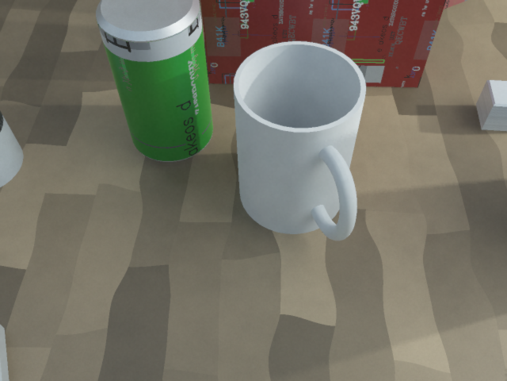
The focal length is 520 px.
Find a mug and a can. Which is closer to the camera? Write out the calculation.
Mug: at (298, 156), depth ≈ 30.1 cm
Can: at (159, 74), depth ≈ 33.4 cm
Depths: 30.1 < 33.4
Closer to the camera: mug
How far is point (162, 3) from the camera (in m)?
0.328
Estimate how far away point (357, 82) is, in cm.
31.3
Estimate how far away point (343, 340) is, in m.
0.324
